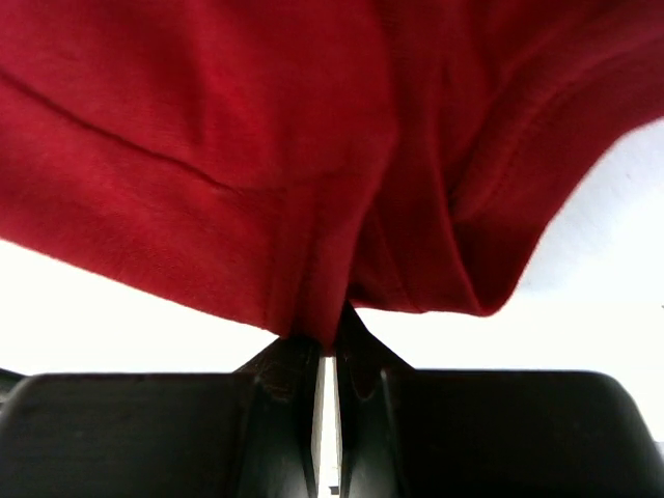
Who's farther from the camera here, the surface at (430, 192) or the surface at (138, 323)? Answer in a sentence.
Comparing the surface at (430, 192) with the surface at (138, 323), the object at greater depth is the surface at (138, 323).
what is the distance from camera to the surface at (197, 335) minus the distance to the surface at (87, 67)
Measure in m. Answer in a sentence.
The additional distance from the camera to the surface at (197, 335), beyond the surface at (87, 67), is 0.112 m.
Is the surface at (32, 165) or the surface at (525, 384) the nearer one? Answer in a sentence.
Of the surface at (32, 165) and the surface at (525, 384), the camera is closer to the surface at (525, 384).
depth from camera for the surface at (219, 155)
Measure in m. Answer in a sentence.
The range from the camera to the surface at (219, 155) is 0.105 m.
